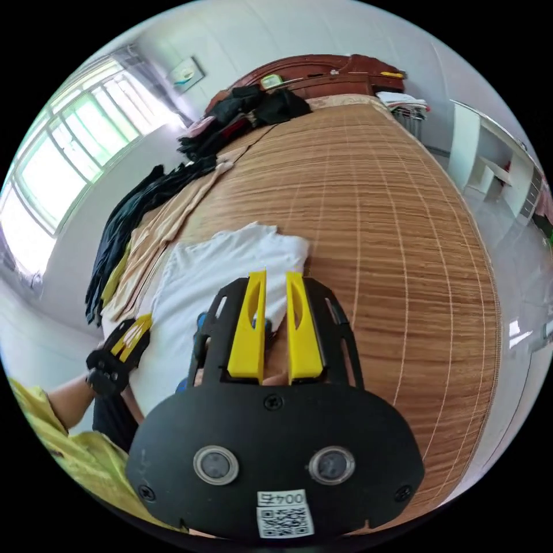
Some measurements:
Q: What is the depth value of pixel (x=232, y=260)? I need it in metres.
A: 0.41
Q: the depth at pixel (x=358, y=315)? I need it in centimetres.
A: 27
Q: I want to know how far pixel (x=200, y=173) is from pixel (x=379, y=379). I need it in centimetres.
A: 118
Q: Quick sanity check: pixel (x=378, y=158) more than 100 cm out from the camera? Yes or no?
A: No.
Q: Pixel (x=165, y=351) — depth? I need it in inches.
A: 13
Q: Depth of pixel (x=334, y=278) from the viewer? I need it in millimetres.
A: 314
